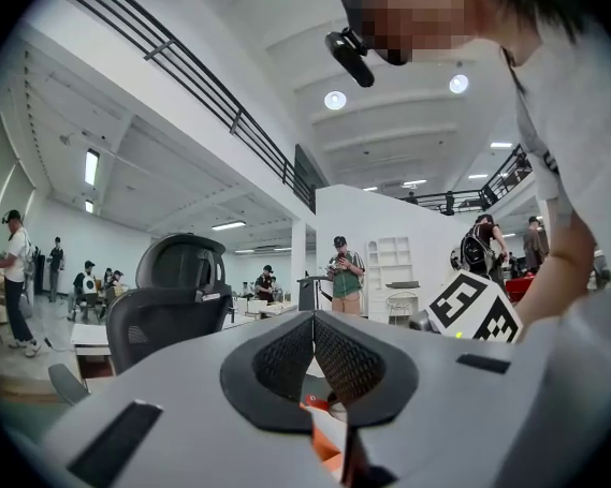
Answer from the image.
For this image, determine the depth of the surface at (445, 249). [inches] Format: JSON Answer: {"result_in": 117.0}
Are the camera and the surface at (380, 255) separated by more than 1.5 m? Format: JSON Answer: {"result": true}
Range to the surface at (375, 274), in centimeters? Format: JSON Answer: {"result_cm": 335.4}
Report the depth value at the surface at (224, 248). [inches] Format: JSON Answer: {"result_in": 21.2}
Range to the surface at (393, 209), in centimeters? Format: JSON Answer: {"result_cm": 364.1}
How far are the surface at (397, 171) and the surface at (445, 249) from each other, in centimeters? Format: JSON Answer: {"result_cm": 346.2}
